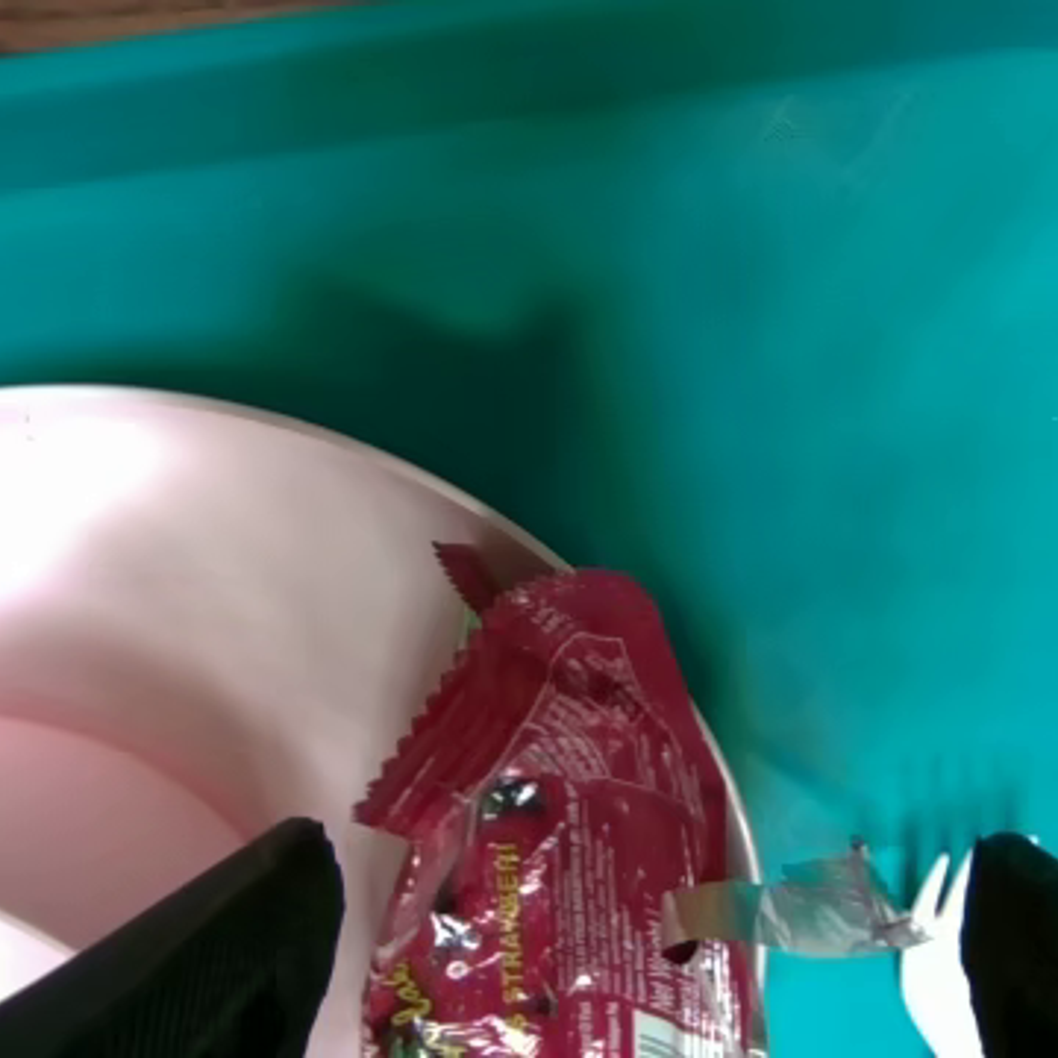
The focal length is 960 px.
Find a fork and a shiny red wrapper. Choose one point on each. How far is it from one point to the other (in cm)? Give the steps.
Fork: pixel (936, 988), depth ≈ 17.7 cm
Shiny red wrapper: pixel (545, 792), depth ≈ 11.5 cm
Difference in the image plane ≈ 8.5 cm
Depth difference = 17.7 - 11.5 = 6.2 cm
Distance = √(difference in the image plane² + depth difference²) = √(8.5² + 6.2²) = 10.5 cm
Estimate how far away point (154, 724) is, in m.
0.155
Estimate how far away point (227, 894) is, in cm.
7.5
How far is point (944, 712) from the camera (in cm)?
16.4
